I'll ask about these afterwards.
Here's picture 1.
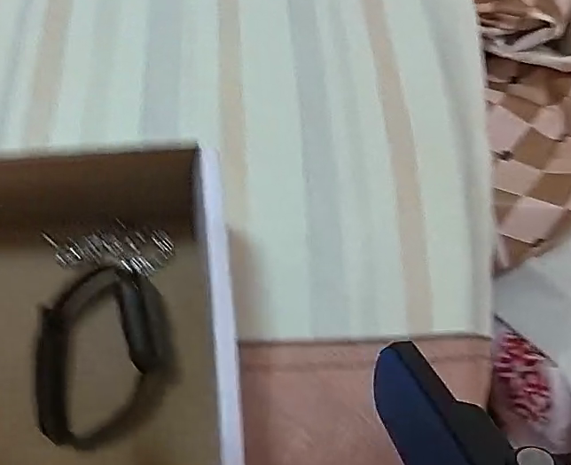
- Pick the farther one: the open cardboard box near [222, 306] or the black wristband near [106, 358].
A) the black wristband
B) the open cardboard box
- A)
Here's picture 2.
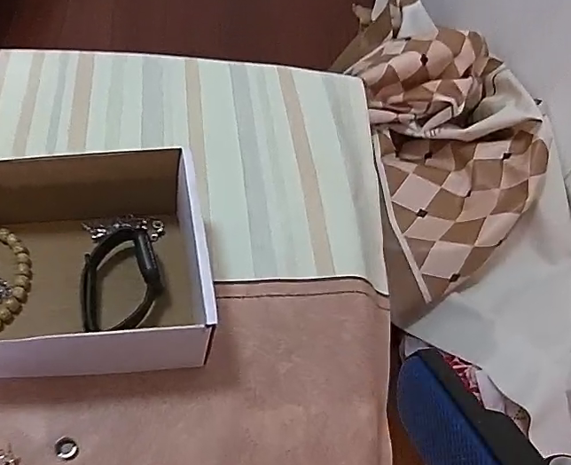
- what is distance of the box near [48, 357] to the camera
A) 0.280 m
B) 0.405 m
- A)
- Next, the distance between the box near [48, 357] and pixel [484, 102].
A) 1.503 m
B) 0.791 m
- B)
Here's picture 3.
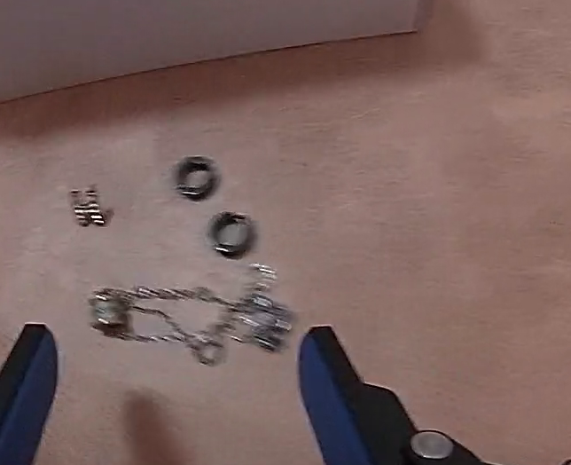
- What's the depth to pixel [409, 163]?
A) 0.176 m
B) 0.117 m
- A)
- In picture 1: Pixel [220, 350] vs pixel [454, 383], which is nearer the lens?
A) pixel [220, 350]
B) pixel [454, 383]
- A)
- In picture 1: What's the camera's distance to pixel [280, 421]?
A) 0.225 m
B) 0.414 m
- A)
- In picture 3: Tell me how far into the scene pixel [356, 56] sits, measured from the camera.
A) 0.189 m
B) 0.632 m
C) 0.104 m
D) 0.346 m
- A)
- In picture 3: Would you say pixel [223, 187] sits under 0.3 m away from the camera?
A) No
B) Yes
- B)
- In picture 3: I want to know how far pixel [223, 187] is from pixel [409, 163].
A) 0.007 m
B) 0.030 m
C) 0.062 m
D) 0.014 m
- C)
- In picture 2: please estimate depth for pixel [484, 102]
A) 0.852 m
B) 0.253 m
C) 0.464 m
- A)
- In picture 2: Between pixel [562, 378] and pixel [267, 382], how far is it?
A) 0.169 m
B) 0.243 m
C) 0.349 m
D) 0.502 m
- D)
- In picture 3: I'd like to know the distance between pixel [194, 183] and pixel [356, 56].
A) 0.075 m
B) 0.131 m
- A)
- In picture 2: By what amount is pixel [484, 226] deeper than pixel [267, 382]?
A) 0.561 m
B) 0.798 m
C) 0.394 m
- C)
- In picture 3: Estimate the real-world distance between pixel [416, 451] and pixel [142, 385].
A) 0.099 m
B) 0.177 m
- A)
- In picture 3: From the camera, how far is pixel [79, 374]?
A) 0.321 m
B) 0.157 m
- B)
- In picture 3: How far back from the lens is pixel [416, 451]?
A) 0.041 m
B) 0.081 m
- B)
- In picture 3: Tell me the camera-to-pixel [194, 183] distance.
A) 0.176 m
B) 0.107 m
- A)
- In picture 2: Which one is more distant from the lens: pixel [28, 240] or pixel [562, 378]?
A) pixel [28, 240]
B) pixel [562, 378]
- B)
